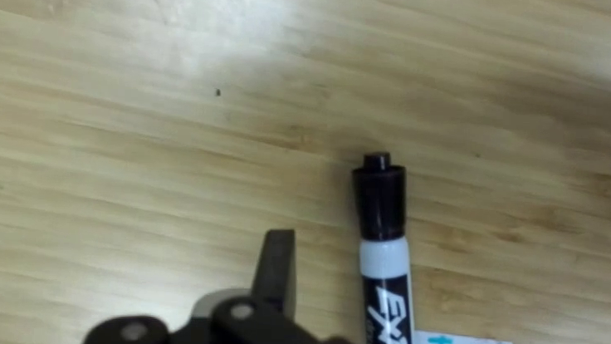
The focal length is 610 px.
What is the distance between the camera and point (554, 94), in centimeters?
around 20.5 cm
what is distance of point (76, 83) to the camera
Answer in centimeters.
around 20.2 cm
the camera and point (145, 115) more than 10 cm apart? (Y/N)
Y
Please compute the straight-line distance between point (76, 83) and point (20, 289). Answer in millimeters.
around 73 mm
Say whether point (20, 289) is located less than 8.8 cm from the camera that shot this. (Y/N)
N
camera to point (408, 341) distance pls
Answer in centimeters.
around 20.2 cm
